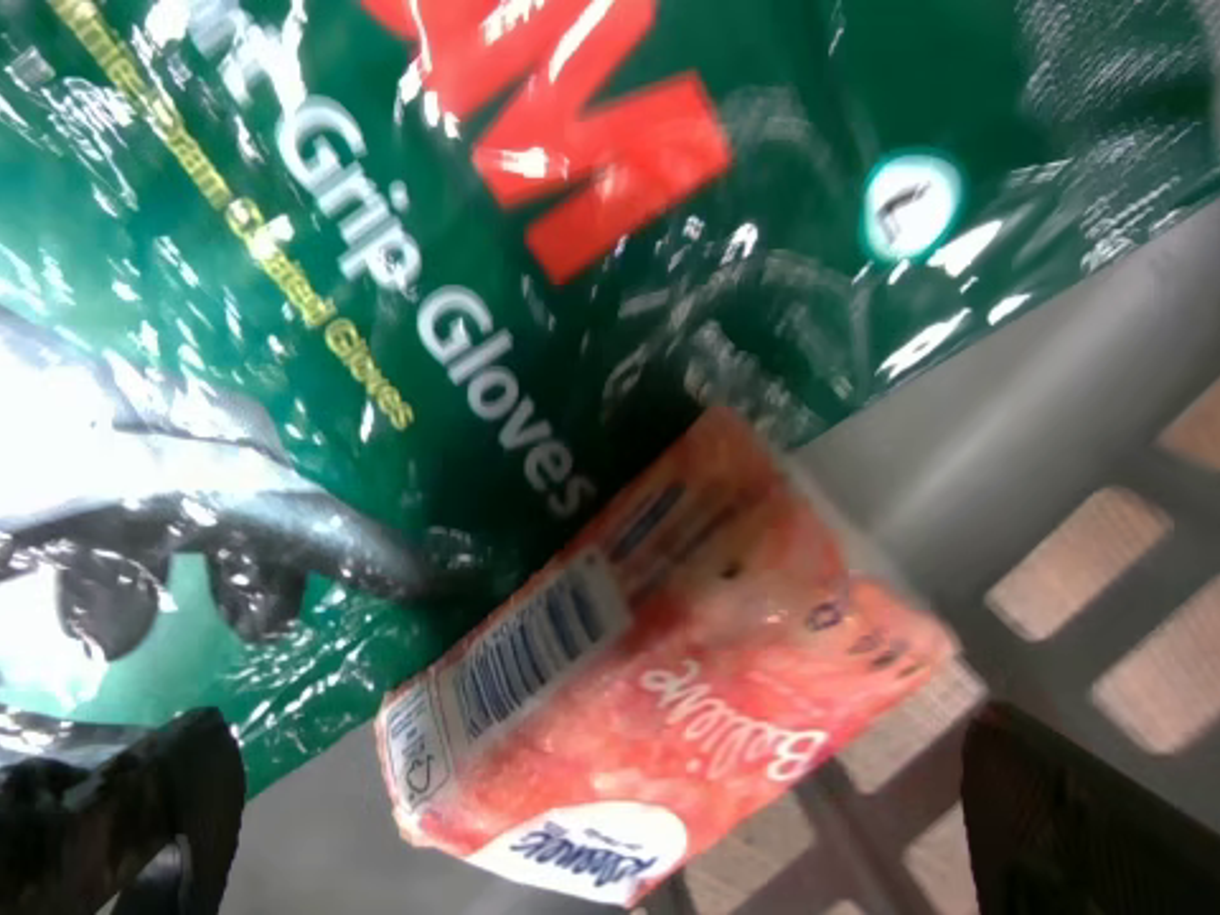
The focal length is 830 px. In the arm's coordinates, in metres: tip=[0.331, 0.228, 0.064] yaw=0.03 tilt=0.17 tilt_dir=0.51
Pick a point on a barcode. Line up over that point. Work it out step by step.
Barcode: pixel (568, 618)
Going straight down, the gripper lands at: (588, 698)
Offset right in the picture ≈ -0.002 m
Offset up in the picture ≈ 0.005 m
Picture right, in the arm's axes = (cos(yaw), sin(yaw)) = (cos(0.03), sin(0.03)) = (1.000, 0.030)
Picture up, in the arm's axes = (-sin(yaw), cos(yaw)) = (-0.030, 1.000)
Move = offset right × picture right + offset up × picture up = -0.002 × (1.000, 0.030) + 0.005 × (-0.030, 1.000) = (-0.002, 0.005) m
Goal = tip + move = (0.331, 0.228) + (-0.002, 0.005) = (0.329, 0.233) m
Length of the move = √((-0.002)² + 0.005²) = 0.005 m
Already lined up (within 0.02 m)? 0.005 < 0.02, so yes
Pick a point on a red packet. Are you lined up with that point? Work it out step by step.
Red packet: pixel (702, 649)
Going straight down, the gripper lands at: (588, 698)
Offset right in the picture ≈ 0.014 m
Offset up in the picture ≈ 0.007 m
Picture right, in the arm's axes = (cos(yaw), sin(yaw)) = (cos(0.03), sin(0.03)) = (1.000, 0.030)
Picture up, in the arm's axes = (-sin(yaw), cos(yaw)) = (-0.030, 1.000)
Move = offset right × picture right + offset up × picture up = 0.014 × (1.000, 0.030) + 0.007 × (-0.030, 1.000) = (0.014, 0.007) m
Goal = tip + move = (0.331, 0.228) + (0.014, 0.007) = (0.345, 0.235) m
Length of the move = √(0.014² + 0.007²) = 0.016 m
Lined up (within 0.02 m)? 0.016 < 0.02, so yes
